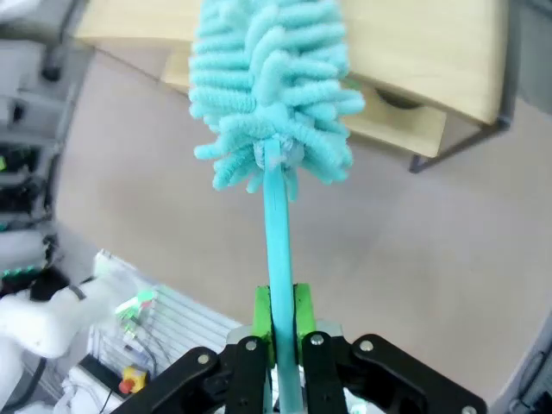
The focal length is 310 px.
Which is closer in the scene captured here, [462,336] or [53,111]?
[462,336]

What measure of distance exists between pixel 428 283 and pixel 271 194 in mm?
469

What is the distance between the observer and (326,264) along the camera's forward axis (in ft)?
1.77

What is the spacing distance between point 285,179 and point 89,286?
785 mm

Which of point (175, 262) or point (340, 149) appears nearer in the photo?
point (340, 149)

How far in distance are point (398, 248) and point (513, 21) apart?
41.5 cm

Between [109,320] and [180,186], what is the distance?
45.5cm

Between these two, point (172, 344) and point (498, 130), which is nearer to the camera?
point (498, 130)

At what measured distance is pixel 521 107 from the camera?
42.5cm

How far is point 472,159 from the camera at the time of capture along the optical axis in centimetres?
45.9

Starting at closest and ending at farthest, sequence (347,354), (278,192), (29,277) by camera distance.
1. (347,354)
2. (278,192)
3. (29,277)

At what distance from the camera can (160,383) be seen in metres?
0.09

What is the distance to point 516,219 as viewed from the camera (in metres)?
0.44

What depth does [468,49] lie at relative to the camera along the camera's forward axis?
162 millimetres

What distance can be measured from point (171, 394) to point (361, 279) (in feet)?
1.58

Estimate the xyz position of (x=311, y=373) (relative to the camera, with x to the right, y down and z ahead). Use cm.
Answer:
(1.1, 5.1, 9.0)

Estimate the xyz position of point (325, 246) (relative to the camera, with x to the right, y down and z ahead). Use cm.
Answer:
(8.6, 5.8, 53.8)

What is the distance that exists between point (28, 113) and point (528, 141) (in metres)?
3.21

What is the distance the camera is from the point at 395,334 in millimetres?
511

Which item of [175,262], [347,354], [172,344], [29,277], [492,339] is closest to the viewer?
[347,354]

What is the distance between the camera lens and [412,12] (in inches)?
6.65

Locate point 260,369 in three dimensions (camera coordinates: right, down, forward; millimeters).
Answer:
(-5, 50, 91)

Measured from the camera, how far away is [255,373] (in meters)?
0.09
